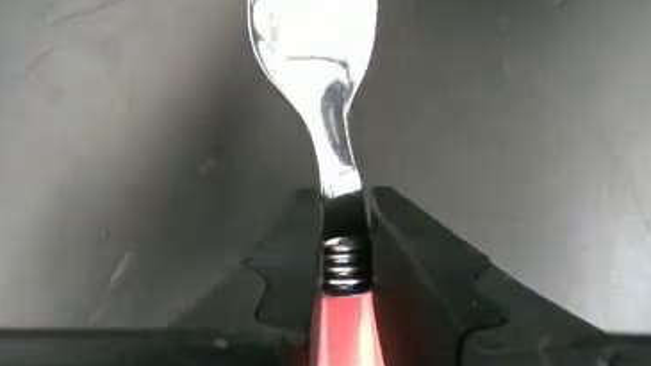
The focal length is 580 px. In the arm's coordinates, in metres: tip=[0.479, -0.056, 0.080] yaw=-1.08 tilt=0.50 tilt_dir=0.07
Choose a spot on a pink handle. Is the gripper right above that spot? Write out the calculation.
Pink handle: at (348, 365)
Spot straight below the gripper: (267, 196)
Error right in the image ≈ -0.001 m
Error up in the image ≈ -0.027 m
Image right, in the arm's axes = (cos(yaw), sin(yaw)) = (cos(-1.08), sin(-1.08)) = (0.471, -0.882)
Image up, in the arm's axes = (-sin(yaw), cos(yaw)) = (0.882, 0.471)
Move = error right · image right + error up · image up = -0.001 · (0.471, -0.882) + (-0.027) · (0.882, 0.471) = (-0.024, -0.012) m
New position = tip + move = (0.479, -0.056) + (-0.024, -0.012) = (0.455, -0.068) m
Length of the move = √((-0.024)² + (-0.012)²) = 0.027 m
Lined up (within 0.02 m)? 0.027 ≥ 0.02, so no
